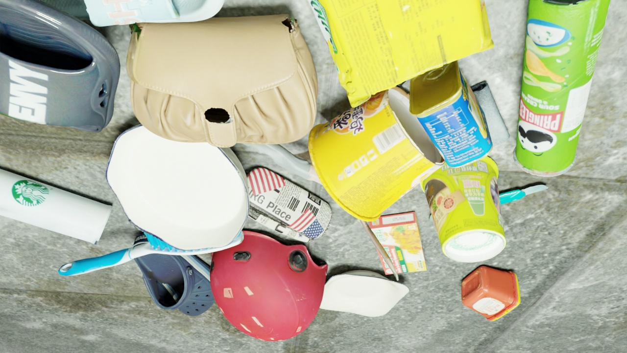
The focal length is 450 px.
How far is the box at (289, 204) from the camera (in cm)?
69.8
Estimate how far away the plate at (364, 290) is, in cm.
91.1
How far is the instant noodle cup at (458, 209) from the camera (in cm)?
62.2
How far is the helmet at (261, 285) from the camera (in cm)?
82.2
